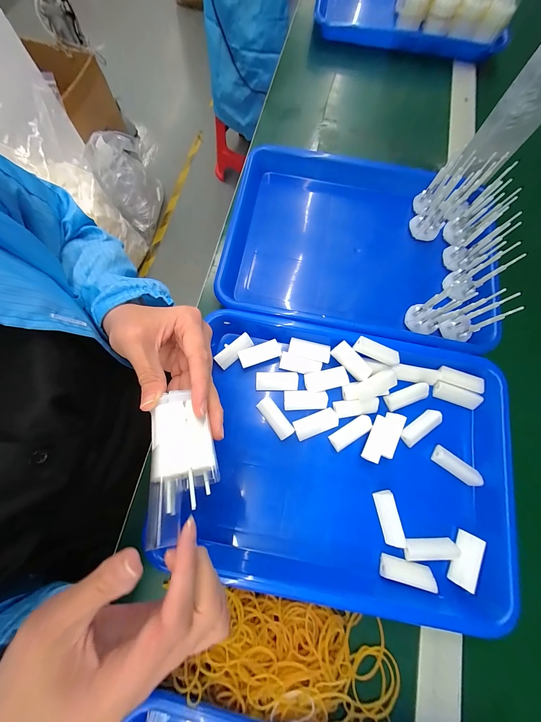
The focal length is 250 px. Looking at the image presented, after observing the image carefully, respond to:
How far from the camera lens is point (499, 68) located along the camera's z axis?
44.6 centimetres

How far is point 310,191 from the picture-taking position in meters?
0.376

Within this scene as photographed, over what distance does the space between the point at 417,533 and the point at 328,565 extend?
93 mm

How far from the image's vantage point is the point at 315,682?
207 mm

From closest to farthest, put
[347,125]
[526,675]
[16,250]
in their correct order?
1. [16,250]
2. [347,125]
3. [526,675]

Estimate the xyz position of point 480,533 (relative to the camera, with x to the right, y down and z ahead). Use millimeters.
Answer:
(204, 167, 247)

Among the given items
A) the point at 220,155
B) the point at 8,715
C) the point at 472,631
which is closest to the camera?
the point at 8,715

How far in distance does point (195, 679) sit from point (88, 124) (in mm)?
1736

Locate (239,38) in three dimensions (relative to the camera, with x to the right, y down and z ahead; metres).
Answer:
(-0.090, -0.941, 0.741)

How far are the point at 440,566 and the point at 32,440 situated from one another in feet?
1.174

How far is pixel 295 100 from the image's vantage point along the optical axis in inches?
15.57

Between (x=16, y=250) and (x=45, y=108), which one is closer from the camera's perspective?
(x=16, y=250)

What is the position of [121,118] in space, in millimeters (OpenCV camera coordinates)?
(-666, -1079, 1131)

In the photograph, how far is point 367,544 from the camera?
246mm

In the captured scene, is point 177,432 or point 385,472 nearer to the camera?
point 177,432

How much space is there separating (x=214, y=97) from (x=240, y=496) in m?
1.366

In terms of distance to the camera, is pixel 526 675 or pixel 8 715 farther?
pixel 526 675

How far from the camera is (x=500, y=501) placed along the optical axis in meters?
0.250

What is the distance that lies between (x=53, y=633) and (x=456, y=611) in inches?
11.72

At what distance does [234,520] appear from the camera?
24.7 centimetres

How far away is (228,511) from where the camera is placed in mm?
250

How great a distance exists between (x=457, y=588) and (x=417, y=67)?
2.549 ft

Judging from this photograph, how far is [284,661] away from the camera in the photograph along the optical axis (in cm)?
20.1
